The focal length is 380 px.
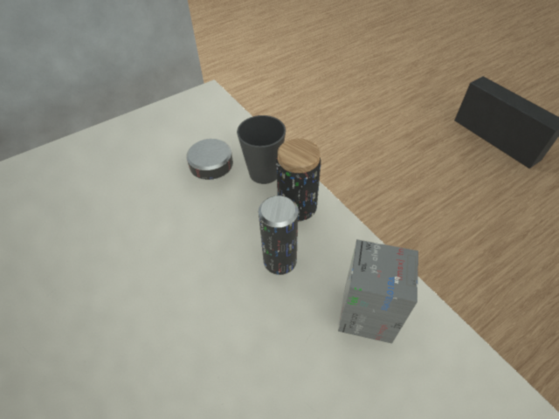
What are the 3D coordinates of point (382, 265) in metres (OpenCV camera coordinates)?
(0.120, 0.066, 0.446)

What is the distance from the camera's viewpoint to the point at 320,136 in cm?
211.0

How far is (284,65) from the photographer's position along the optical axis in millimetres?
2562

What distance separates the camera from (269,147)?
2.050 ft

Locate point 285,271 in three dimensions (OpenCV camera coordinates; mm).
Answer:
(9, 94, 579)

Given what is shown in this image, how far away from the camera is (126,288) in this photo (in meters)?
0.582

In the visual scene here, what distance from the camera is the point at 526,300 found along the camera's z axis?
1487mm

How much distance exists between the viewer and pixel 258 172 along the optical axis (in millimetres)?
681

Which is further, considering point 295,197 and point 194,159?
point 194,159

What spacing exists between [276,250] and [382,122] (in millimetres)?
1830

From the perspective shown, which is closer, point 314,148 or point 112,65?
point 314,148

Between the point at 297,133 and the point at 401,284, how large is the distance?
177.7 cm

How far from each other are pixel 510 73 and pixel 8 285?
2.843 m

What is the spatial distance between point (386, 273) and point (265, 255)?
18.9 cm

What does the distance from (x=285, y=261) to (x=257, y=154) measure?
19.2 centimetres

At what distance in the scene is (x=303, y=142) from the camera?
58.0 centimetres

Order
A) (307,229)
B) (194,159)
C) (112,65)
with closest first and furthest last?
1. (307,229)
2. (194,159)
3. (112,65)

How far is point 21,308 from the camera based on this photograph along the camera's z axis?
565 mm

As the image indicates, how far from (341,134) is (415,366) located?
1.737 m

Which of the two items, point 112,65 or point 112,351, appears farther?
point 112,65

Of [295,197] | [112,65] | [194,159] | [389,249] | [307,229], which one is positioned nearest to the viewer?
[389,249]

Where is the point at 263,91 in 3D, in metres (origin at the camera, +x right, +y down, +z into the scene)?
(-0.101, -0.741, 2.387)

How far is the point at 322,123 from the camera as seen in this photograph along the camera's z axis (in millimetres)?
2180
